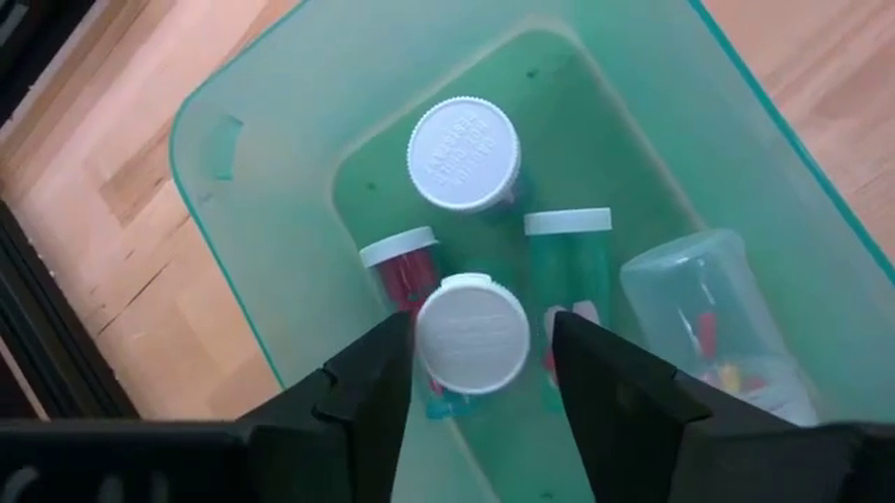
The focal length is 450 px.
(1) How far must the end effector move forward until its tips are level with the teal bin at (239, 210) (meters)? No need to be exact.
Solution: 0.10
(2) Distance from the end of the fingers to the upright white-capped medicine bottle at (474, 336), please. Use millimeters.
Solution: 4
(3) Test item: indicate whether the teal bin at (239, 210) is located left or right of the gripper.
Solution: left
